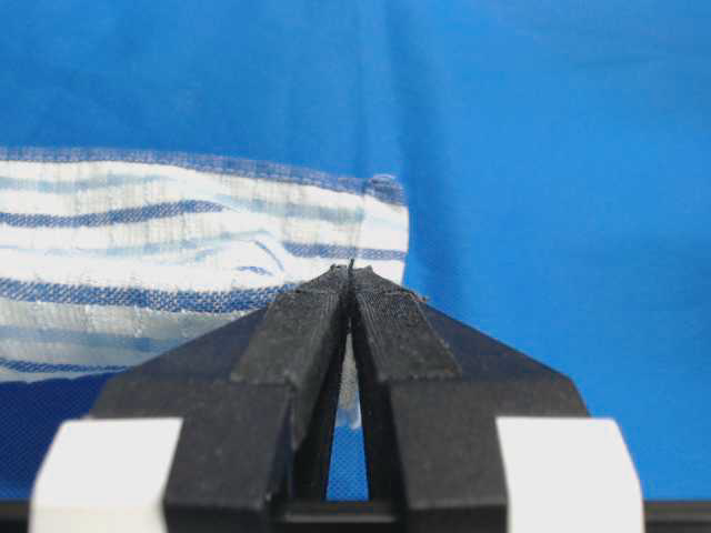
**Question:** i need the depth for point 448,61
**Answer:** About 28.7 centimetres.

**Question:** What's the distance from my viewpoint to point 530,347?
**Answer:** That's 23.3 centimetres.

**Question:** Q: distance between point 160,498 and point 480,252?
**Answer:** Looks like 18.9 centimetres.

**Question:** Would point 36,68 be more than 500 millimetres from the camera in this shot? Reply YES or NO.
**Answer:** NO

